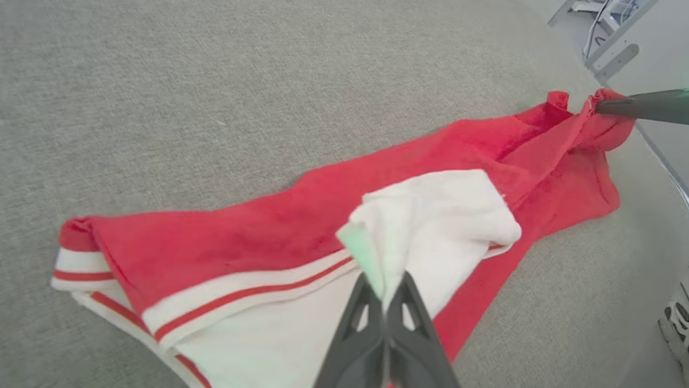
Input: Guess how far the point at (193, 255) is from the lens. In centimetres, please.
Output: about 17.8cm
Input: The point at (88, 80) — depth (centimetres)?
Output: about 22.6cm
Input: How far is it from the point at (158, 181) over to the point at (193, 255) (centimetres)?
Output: about 5.2cm
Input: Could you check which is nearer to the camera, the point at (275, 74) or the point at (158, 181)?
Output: the point at (158, 181)
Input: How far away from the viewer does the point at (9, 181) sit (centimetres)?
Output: about 18.5cm
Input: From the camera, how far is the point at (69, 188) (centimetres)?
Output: about 19.2cm
